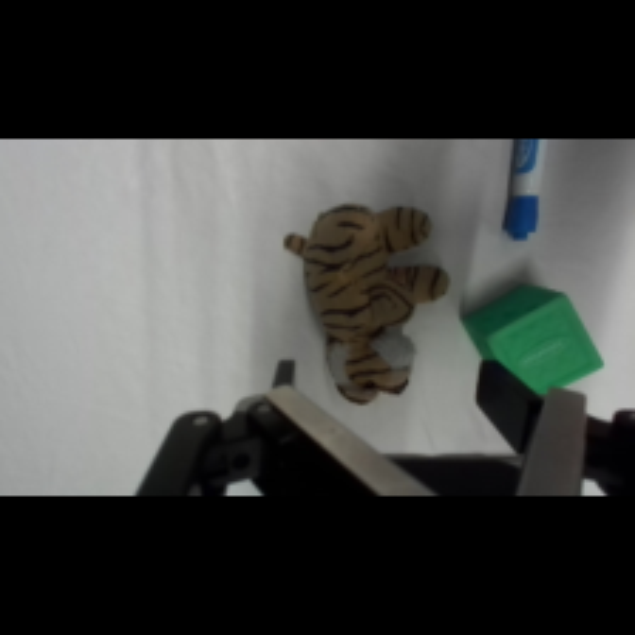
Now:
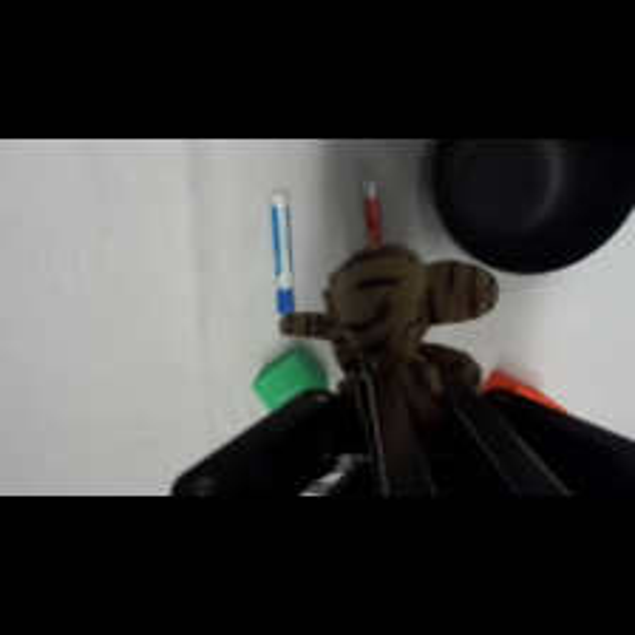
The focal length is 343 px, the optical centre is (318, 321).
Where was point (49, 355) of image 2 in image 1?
[153, 282]
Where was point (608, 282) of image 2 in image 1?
out of view
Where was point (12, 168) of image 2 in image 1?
out of view
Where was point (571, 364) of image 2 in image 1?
out of view
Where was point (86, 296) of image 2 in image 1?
[215, 196]
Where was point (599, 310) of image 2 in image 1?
out of view
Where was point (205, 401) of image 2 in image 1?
hidden
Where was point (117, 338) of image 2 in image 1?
[253, 263]
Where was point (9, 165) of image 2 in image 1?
out of view
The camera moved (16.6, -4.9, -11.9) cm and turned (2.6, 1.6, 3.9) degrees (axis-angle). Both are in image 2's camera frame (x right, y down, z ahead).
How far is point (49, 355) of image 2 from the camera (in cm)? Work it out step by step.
In image 1: (153, 282)
Lens distortion: small
Without the rotation = (153, 282) rotated by (-2.6, -1.6, -3.9) degrees = (140, 309)
Shift in x = 140 - 49 = 91 px
Pixels from centre = 140 - 318 = -178 px
Depth = (focal length * move right - pixels from centre * move ahead) / shift = (343 * 16.6 - (-178) * (-11.9)) / 91 = (5693.8 - 2118.2) / 91 = 3575.6 / 91 = 39.3 cm
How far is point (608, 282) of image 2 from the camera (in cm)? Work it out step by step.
In image 1: out of view, so can't triangulate
Depth by eye: about 35.5 cm
